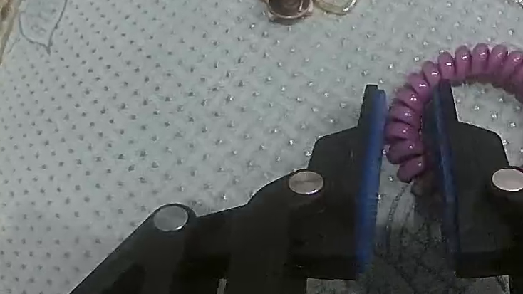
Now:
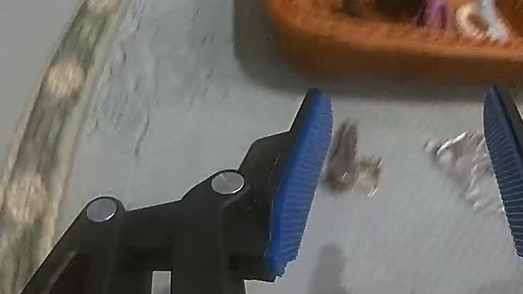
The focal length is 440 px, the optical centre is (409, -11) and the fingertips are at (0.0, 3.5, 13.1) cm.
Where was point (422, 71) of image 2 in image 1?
out of view
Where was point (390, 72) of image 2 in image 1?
out of view
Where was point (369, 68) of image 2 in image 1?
out of view
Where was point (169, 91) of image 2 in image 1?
out of view
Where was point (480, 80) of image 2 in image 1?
out of view
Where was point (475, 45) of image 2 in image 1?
out of view
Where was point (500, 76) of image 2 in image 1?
out of view
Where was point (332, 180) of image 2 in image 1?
[280, 3]
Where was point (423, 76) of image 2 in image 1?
out of view
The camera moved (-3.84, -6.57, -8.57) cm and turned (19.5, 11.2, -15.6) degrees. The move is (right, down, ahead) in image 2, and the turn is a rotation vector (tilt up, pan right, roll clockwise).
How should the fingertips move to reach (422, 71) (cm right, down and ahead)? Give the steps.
Same point in image 1: out of view, so can't triangulate
Depth by eye: about 30.7 cm
Right of the camera = (x - centre x) * depth / focal length = (422 - 409) * 30.7 / 440 = 0.9 cm
Down from the camera = (y - centre y) * depth / focal length = (71 - (-11)) * 30.7 / 440 = 5.7 cm
From the fingertips = (right, down, depth) - fingertips = (0.9, 5.7, 30.7) - (0.0, 3.5, 13.1) = (0.9, 2.2, 17.6) cm
Between the fingers? no
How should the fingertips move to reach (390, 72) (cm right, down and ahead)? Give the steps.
Same point in image 1: out of view, so can't triangulate
Depth by eye: about 30.0 cm
Right of the camera = (x - centre x) * depth / focal length = (390 - 409) * 30.0 / 440 = -1.3 cm
Down from the camera = (y - centre y) * depth / focal length = (72 - (-11)) * 30.0 / 440 = 5.7 cm
From the fingertips = (right, down, depth) - fingertips = (-1.3, 5.7, 30.0) - (0.0, 3.5, 13.1) = (-1.3, 2.2, 16.9) cm
Between the fingers? no
